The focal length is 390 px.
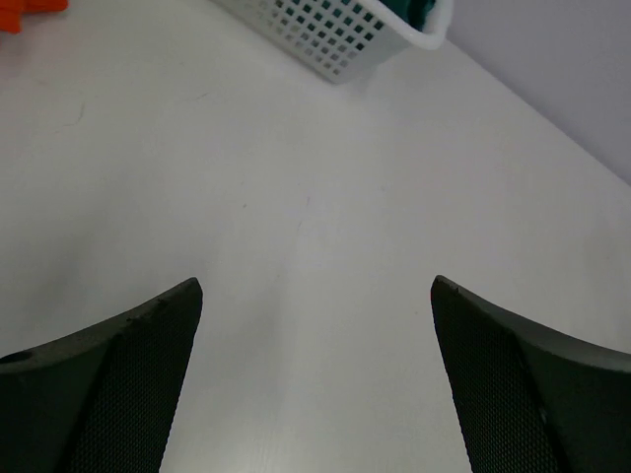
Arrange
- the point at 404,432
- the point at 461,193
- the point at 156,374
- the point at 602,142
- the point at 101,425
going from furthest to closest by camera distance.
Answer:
1. the point at 602,142
2. the point at 461,193
3. the point at 404,432
4. the point at 156,374
5. the point at 101,425

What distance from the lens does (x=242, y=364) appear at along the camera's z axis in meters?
0.232

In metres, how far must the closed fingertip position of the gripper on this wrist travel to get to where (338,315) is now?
0.137

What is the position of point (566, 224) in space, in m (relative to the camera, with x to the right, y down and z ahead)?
(0.340, -0.016, 0.524)

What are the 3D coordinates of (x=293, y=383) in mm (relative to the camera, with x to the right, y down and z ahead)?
(-16, 94, 243)

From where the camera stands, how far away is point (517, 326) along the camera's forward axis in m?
0.094

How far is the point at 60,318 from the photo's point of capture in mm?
194

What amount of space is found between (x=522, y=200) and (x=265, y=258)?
368 mm

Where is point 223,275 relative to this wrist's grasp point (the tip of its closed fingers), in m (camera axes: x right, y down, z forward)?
(-0.059, 0.007, 0.097)

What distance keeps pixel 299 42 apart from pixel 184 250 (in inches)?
8.58

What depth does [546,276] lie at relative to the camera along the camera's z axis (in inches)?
17.46

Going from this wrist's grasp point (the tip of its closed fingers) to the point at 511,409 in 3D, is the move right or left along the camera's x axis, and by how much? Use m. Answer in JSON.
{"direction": "right", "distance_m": 0.046}

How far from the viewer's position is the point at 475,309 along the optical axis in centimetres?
10.8

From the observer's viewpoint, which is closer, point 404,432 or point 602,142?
point 404,432

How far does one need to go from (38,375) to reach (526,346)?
9.3 cm

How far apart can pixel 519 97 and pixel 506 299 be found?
39.0 cm

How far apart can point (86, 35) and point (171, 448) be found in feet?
0.882

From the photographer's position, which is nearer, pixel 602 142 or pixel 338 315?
pixel 338 315

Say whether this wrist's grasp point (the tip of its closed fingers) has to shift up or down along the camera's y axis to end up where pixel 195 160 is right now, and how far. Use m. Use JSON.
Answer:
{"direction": "up", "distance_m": 0.071}

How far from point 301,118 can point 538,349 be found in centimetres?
29.3

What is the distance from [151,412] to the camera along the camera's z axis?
4.16 inches

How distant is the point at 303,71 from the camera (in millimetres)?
361

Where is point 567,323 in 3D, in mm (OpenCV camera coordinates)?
(279, 99, 427)

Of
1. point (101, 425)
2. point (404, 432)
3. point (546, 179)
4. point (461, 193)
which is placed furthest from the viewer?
point (546, 179)

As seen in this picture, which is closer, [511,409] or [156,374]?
[511,409]

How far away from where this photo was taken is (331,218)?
1.021ft

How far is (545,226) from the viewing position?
0.490m
